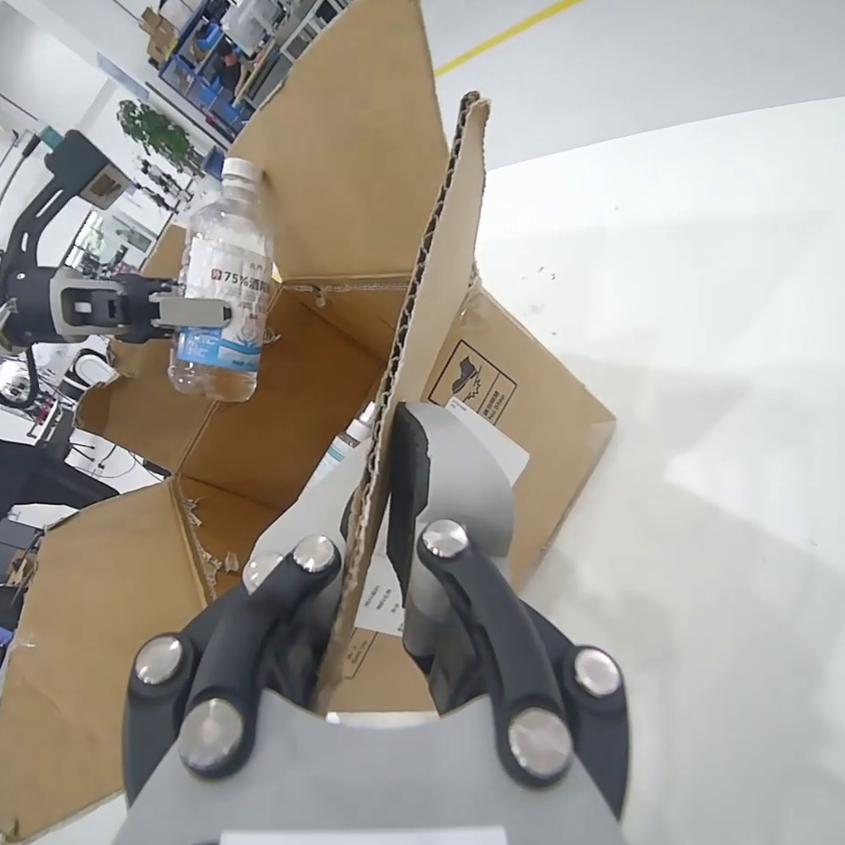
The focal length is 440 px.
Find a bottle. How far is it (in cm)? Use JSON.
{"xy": [230, 242], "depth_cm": 31.4}
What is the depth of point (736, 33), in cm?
120.3
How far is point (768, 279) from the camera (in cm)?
25.3
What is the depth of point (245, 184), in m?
0.308
